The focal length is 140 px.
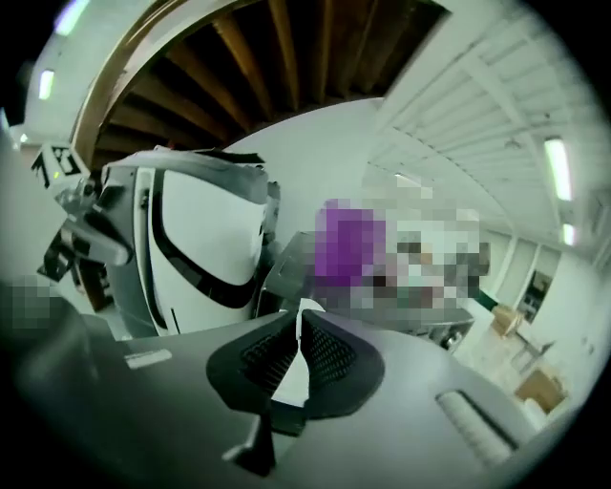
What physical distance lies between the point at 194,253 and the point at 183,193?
0.17 m

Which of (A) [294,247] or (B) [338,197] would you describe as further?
(B) [338,197]

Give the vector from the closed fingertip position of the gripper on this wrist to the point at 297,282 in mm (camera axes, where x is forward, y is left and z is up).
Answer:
(176, 6, -32)

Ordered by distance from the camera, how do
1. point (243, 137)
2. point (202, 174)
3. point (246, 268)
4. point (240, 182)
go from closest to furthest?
point (202, 174), point (240, 182), point (246, 268), point (243, 137)

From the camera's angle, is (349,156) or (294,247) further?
(349,156)

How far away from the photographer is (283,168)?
1.49 m

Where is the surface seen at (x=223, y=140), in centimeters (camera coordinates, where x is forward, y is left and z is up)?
(126.6, 87.1, 107.9)

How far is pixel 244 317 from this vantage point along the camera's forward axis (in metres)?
0.52

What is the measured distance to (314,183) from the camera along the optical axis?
1.54 metres

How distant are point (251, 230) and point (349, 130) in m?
1.65

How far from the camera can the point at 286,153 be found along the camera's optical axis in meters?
1.44

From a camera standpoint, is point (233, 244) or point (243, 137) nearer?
point (233, 244)

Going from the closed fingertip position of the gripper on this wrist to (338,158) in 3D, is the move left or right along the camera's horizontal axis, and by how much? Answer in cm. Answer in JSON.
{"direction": "right", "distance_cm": 39.0}

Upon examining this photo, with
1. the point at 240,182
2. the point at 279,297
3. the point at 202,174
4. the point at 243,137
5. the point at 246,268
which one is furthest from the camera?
the point at 243,137

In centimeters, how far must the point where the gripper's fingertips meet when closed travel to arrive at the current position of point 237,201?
36.4

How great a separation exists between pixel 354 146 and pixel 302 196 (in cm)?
84.0

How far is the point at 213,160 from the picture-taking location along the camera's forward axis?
348 millimetres

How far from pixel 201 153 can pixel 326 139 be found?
141.7 centimetres

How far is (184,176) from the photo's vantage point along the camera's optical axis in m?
0.29

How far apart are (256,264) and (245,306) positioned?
6.77 inches

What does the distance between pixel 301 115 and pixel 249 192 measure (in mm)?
1505

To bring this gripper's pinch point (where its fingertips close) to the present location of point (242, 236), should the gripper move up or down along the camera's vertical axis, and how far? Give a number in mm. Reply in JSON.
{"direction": "up", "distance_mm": 64}

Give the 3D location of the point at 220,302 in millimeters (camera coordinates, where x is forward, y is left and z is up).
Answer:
(417, 279, -207)

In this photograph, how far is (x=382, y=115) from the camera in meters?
1.32

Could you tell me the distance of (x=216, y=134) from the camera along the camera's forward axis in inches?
43.75

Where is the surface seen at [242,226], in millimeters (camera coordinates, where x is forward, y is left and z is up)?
(424, 188, 41)

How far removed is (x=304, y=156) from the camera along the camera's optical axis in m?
1.45
